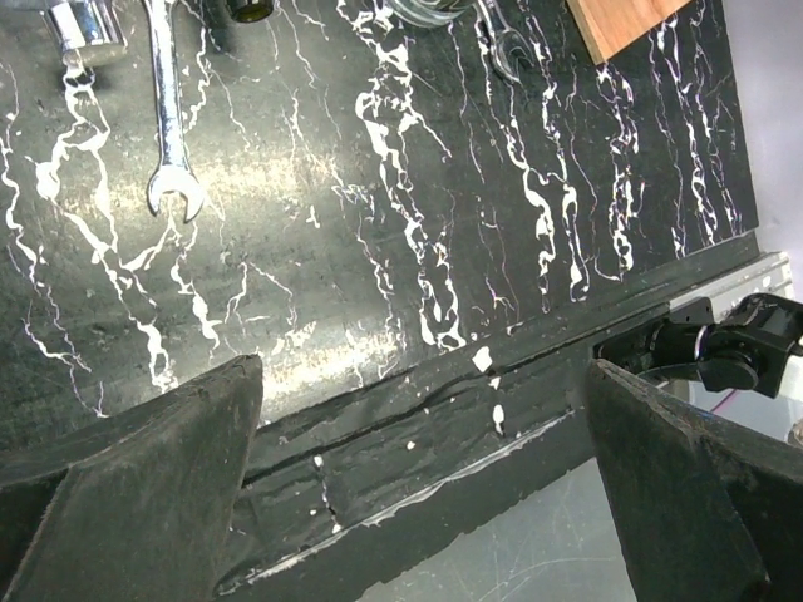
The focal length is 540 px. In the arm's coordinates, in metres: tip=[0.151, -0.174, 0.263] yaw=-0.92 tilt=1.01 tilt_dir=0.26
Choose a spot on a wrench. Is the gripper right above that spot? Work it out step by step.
Wrench: at (175, 181)
Spot straight below the gripper: (228, 339)
Gap right in the image ~ -0.035 m
Gap up in the image ~ 0.102 m
Image right, in the arm's axes = (cos(yaw), sin(yaw)) = (cos(-0.92), sin(-0.92)) = (0.606, -0.796)
Image up, in the arm's axes = (-sin(yaw), cos(yaw)) = (0.796, 0.606)
Move = gap right * image right + gap up * image up = -0.035 * (0.606, -0.796) + 0.102 * (0.796, 0.606) = (0.060, 0.090) m
New position = tip + move = (0.151, -0.174) + (0.060, 0.090) = (0.211, -0.084) m
Length of the move = sqrt(0.060**2 + 0.090**2) = 0.108 m
Lined up (within 0.02 m)? 0.108 >= 0.02, so no
